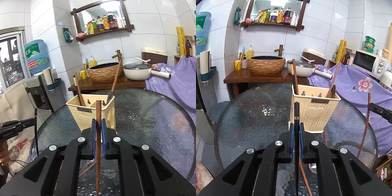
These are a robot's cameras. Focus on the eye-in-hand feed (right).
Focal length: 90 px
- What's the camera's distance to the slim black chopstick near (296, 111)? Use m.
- 0.113 m
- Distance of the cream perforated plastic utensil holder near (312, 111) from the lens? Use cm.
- 26.2 cm
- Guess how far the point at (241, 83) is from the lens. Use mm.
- 819 mm
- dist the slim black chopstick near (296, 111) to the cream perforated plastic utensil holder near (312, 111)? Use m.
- 0.160 m
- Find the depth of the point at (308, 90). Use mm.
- 302 mm
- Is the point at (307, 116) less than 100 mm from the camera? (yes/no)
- No
